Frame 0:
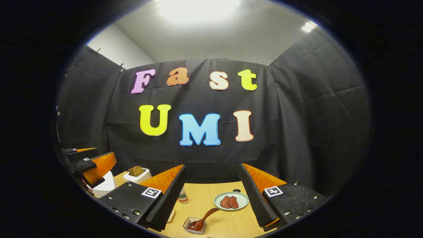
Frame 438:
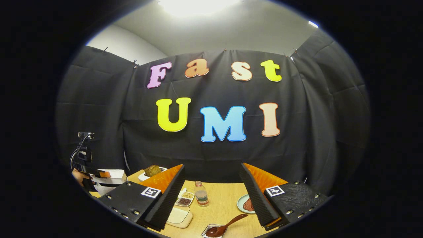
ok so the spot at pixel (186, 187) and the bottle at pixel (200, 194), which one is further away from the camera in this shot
spot at pixel (186, 187)
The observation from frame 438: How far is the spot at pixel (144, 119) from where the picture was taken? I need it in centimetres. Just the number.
83
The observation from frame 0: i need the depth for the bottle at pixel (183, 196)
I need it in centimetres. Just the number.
40
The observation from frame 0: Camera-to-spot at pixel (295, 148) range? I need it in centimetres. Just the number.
58
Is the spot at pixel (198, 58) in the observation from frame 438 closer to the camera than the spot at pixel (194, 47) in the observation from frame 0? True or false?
true
